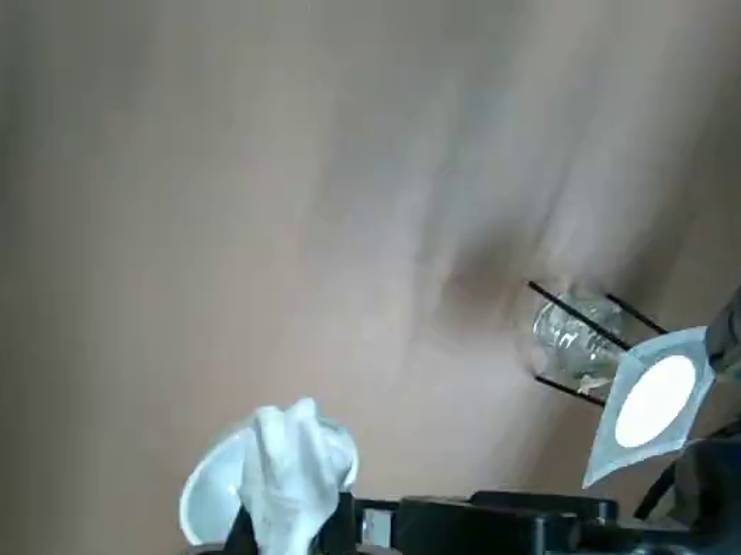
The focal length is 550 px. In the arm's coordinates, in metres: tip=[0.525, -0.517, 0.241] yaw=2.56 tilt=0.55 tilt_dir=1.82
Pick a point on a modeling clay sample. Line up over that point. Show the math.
Modeling clay sample: pixel (288, 495)
Going straight down, the gripper lands at: (168, 267)
Offset right in the image ≈ -0.007 m (measured parallel to the ground, though from here the point appears right of the landing spot)
Offset up in the image ≈ 0.023 m (measured parallel to the ground, though from here the point appears below the landing spot)
Image right, in the arm's axes = (cos(yaw), sin(yaw)) = (cos(2.56), sin(2.56)) = (-0.836, 0.549)
Image up, in the arm's axes = (-sin(yaw), cos(yaw)) = (-0.549, -0.836)
Move = offset right × image right + offset up × image up = -0.007 × (-0.836, 0.549) + 0.023 × (-0.549, -0.836) = (-0.007, -0.023) m
Target = tip + move = (0.525, -0.517) + (-0.007, -0.023) = (0.518, -0.540) m
Length of the move = √((-0.007)² + (-0.023)²) = 0.024 m
Already lined up (within 0.02 m)? 0.024 ≥ 0.02, so no
